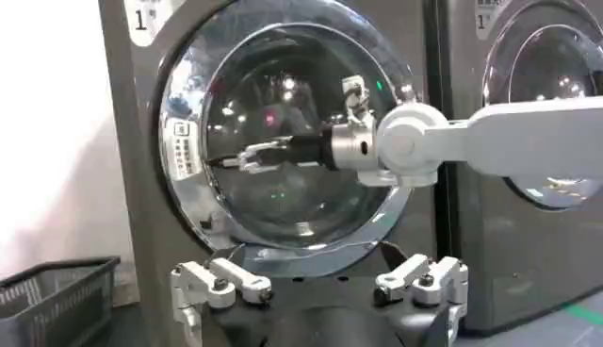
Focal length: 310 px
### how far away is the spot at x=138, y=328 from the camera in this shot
41.1 inches.

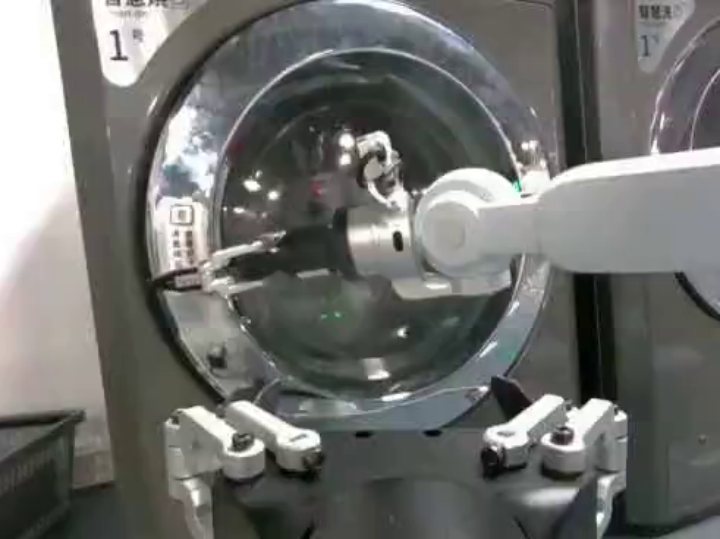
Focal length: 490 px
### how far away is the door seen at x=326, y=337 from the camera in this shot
24.6 inches.

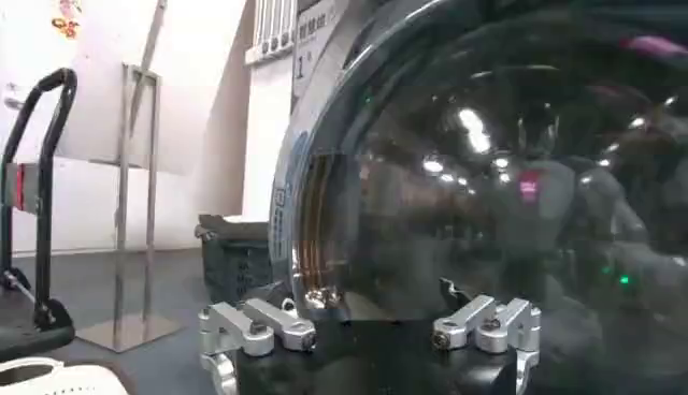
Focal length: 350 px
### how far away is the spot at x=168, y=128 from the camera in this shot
59.0 inches.

